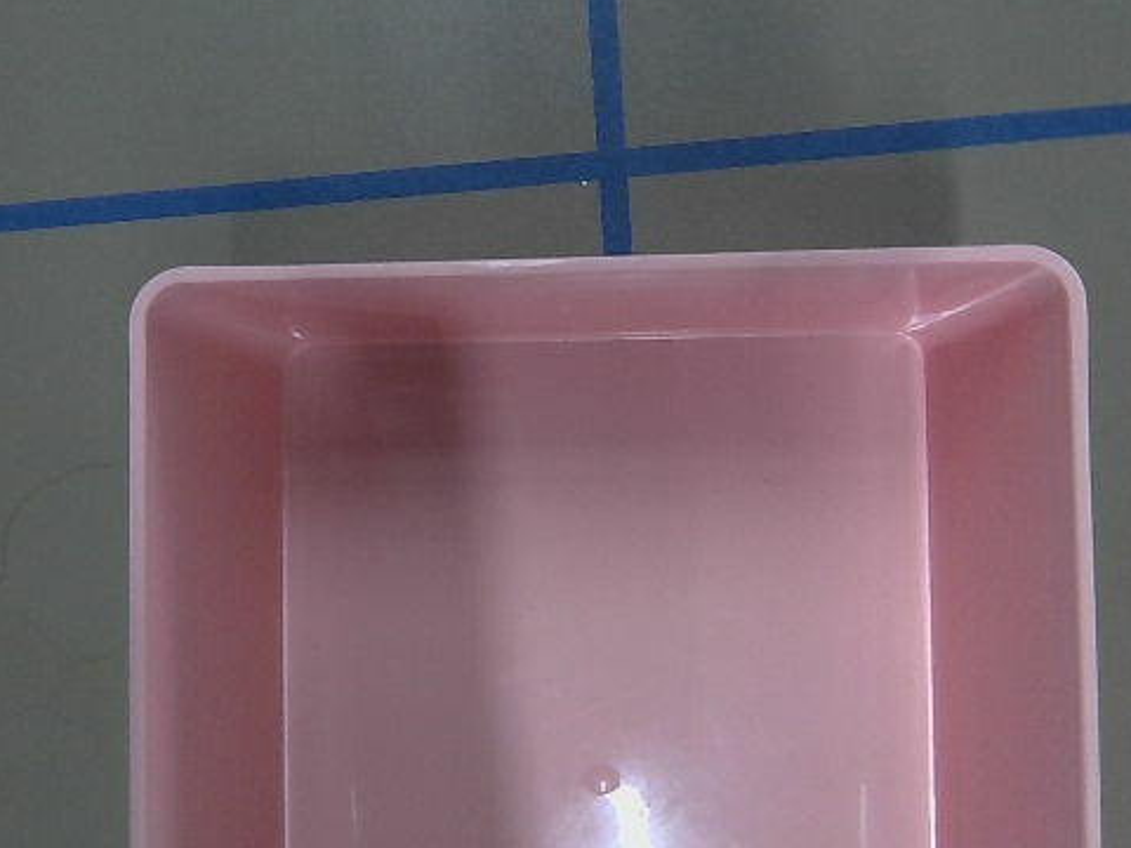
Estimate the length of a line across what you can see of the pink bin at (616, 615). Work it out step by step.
Real size ≈ 24.5 cm
Edges: (135, 613), (1092, 613)
Size in pixels = 1092 − 135 = 957 px
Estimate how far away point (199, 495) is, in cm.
32.3
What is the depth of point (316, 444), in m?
0.39
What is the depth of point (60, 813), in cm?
39.6
